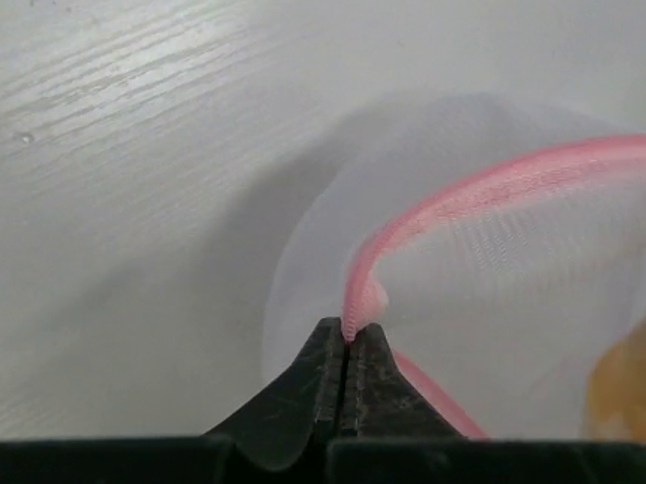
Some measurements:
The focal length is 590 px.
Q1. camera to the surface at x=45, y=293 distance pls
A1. ~7.9 inches

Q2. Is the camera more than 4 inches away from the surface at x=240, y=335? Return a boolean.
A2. true

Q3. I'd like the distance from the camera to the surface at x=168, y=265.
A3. ~8.8 inches

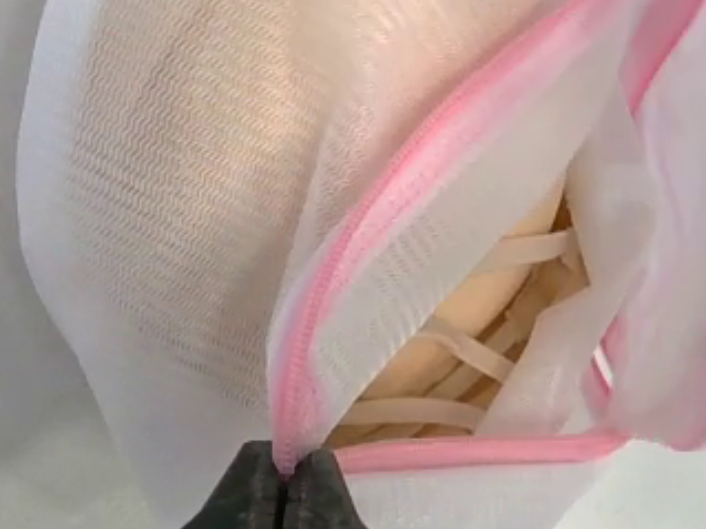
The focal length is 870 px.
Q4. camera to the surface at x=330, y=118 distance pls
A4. ~5.9 inches

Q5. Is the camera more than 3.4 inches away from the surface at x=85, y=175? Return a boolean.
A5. true

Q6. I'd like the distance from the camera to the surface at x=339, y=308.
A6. ~5.5 inches

